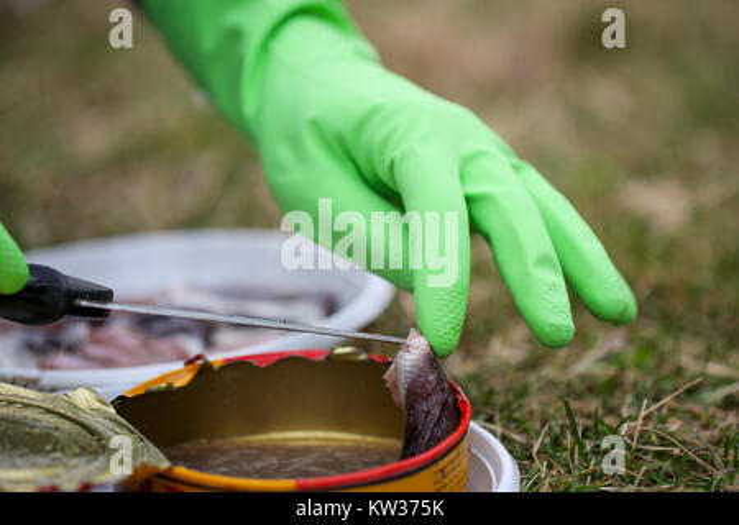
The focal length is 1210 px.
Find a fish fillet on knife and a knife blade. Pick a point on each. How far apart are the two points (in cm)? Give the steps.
Fish fillet on knife: pixel (422, 396), depth ≈ 34.0 cm
Knife blade: pixel (235, 319), depth ≈ 36.2 cm
Gap in the image plane ≈ 5.9 cm
Depth gap = 36.2 − 34.0 = 2.2 cm
Total distance = √(gap in the image plane² + depth gap²) = √(5.9² + 2.2²) = 6.3 cm
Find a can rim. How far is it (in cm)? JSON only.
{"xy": [307, 481], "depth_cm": 30.5}
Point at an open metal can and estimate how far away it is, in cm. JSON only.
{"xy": [291, 417], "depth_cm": 39.1}
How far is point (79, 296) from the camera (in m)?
0.36
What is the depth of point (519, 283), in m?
0.37
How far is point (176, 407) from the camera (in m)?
0.38
